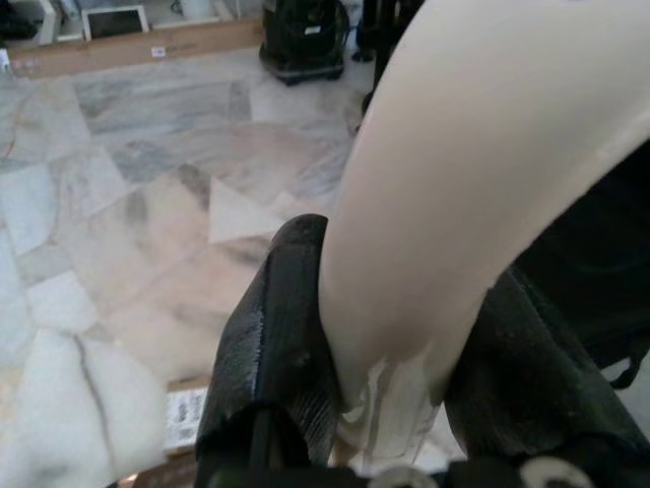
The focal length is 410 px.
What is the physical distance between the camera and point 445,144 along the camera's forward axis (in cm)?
7.3

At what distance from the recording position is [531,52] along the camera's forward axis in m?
0.06

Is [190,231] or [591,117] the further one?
[190,231]

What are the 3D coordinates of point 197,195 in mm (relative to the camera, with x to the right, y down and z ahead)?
(-344, -115, 1107)

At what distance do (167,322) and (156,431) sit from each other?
0.708ft

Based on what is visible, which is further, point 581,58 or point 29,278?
point 29,278

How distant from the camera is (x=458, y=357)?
0.07 metres

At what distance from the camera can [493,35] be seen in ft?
0.21

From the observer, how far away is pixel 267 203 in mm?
1088

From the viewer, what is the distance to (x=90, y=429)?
73.6 cm

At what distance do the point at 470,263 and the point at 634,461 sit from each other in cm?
4.4

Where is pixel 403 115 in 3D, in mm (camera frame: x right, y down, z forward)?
(15, -23, 77)

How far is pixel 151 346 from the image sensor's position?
83.4 centimetres

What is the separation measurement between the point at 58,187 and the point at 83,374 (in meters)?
0.58

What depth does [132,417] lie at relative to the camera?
748mm

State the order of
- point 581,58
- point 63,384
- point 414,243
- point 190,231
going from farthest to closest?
point 190,231 > point 63,384 > point 414,243 > point 581,58

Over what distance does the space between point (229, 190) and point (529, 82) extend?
110.4cm

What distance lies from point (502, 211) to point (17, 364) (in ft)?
3.30

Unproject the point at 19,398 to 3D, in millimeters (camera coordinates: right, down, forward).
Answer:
(-572, 299, 771)

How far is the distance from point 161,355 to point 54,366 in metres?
0.21

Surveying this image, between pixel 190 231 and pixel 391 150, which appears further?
pixel 190 231

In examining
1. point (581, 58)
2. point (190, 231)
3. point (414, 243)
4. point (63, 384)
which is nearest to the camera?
point (581, 58)

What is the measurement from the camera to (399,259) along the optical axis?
0.09 m
